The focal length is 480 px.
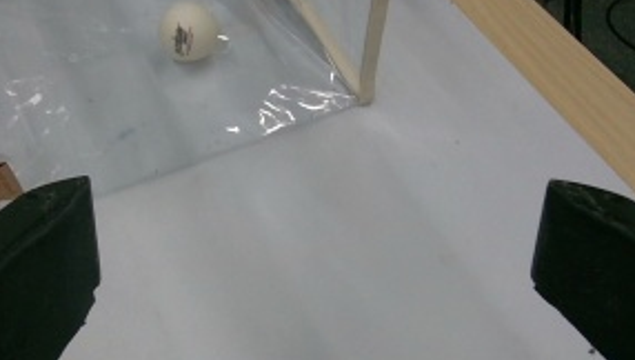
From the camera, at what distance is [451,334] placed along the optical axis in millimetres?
260

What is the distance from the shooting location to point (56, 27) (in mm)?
326

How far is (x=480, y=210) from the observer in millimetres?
302

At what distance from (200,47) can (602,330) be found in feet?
0.932

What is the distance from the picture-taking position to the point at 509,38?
40.6 cm

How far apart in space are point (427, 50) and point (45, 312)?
0.343 m

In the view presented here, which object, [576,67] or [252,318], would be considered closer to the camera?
[252,318]

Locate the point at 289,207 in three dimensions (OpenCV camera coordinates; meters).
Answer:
(-0.017, 0.016, 0.283)

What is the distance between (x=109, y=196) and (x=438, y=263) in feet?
0.628

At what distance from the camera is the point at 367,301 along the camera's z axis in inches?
10.31

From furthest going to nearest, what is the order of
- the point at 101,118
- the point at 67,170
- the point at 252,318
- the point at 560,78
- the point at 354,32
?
the point at 560,78 → the point at 354,32 → the point at 101,118 → the point at 67,170 → the point at 252,318

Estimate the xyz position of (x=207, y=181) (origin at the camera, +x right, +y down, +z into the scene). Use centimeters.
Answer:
(-6.6, 0.1, 28.4)

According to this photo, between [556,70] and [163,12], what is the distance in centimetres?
31.0

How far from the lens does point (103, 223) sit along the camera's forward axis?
0.854ft

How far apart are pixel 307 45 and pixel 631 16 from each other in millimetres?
1452

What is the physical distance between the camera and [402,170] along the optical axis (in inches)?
12.12

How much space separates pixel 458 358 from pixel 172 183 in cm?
18.3

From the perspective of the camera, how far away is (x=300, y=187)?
291mm

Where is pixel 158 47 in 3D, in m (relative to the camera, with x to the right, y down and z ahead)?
(-0.113, -0.094, 0.331)

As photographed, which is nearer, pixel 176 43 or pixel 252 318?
pixel 252 318

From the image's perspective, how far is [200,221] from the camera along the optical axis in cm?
27.0

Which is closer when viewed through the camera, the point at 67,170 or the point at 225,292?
the point at 225,292

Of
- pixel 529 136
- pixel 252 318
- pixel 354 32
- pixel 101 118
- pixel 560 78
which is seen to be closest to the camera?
pixel 252 318
